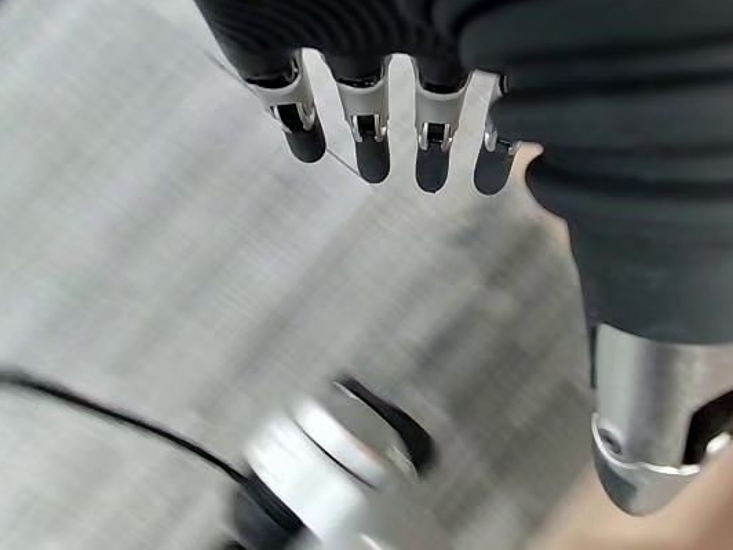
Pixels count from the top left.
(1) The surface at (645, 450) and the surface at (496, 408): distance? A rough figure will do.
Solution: Around 0.57m, point to point.
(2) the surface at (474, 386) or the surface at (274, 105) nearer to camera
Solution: The surface at (274, 105).
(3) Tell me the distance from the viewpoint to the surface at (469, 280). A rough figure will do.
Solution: About 0.61m from the camera.
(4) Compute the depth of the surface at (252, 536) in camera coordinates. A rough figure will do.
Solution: Its depth is about 0.28m.
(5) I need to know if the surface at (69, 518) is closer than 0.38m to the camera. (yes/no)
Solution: no
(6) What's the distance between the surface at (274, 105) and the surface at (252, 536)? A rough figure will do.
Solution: 0.26m or so.
